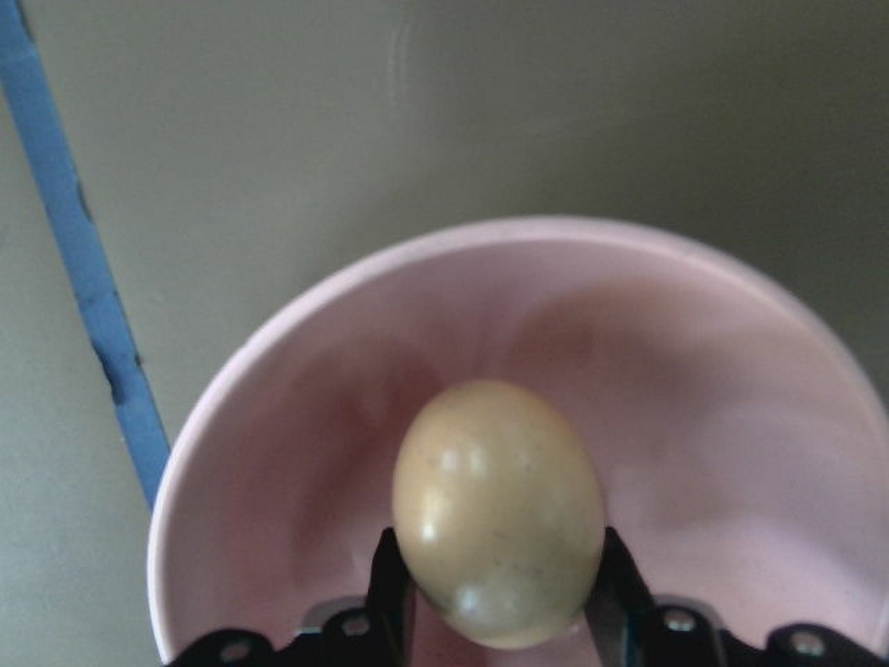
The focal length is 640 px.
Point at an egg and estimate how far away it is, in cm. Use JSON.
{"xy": [497, 513], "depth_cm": 12.1}
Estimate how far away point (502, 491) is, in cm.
12.3
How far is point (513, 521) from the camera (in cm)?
12.1
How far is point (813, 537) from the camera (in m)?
0.131
